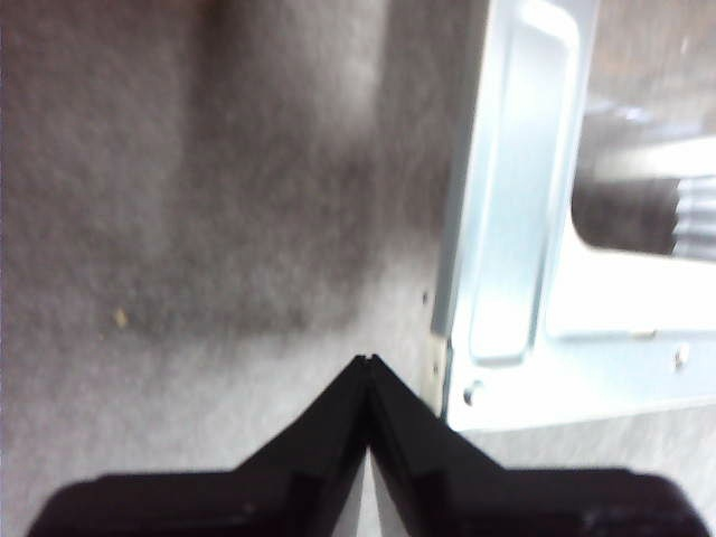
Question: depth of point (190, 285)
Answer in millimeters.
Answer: That's 127 mm.

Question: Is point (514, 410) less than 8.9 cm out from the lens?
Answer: no

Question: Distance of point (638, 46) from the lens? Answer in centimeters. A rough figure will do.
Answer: Looks like 19 cm.

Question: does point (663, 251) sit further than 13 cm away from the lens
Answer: yes

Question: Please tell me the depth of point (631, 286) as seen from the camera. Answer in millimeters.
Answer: About 134 mm from the camera.

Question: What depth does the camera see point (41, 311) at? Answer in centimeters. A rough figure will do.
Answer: Somewhere near 11 cm.

